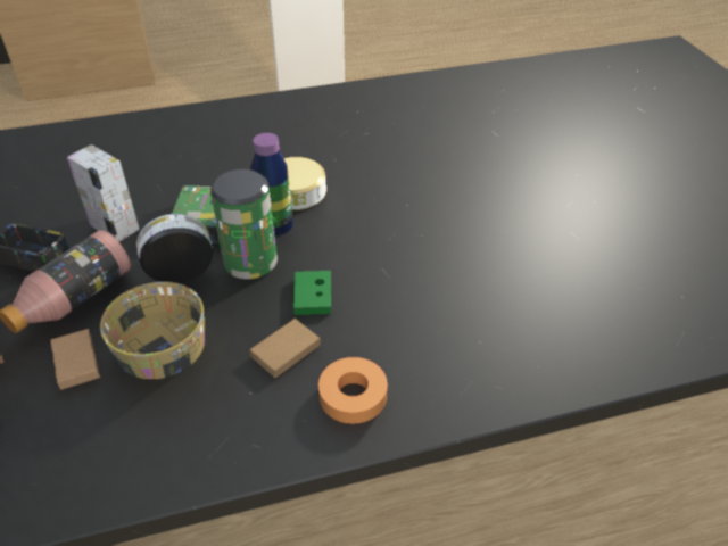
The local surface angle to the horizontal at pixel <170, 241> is 90 deg.
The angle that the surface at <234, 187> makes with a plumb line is 90 deg.
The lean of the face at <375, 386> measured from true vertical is 90 deg.
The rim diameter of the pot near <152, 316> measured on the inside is 104 millimetres.
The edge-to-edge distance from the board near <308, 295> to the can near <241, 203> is 32 millimetres.
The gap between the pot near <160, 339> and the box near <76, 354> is 20 millimetres.
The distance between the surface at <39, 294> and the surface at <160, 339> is 140 millimetres.
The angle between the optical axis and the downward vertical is 47 deg.
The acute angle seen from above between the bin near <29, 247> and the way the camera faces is 72 deg.
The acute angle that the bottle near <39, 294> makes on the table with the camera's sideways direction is 54 deg.
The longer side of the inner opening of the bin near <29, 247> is 73 millimetres.
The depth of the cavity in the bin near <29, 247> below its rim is 26 millimetres.
